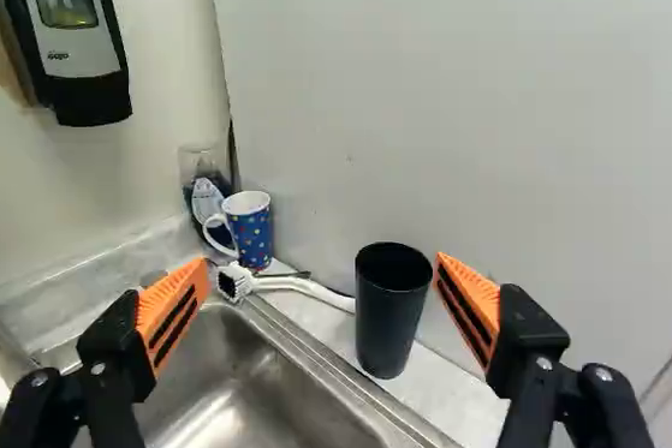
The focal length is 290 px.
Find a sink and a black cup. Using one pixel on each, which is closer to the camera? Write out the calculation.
Sink: at (249, 400), depth ~ 52.7 cm
Black cup: at (388, 311), depth ~ 32.0 cm
Comparison: 32.0 < 52.7
Answer: black cup
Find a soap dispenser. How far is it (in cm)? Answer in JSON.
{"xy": [66, 5], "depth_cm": 31.7}
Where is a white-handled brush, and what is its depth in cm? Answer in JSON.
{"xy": [307, 284], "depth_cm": 51.4}
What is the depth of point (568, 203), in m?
0.26
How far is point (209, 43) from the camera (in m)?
0.54
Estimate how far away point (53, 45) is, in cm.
31.9
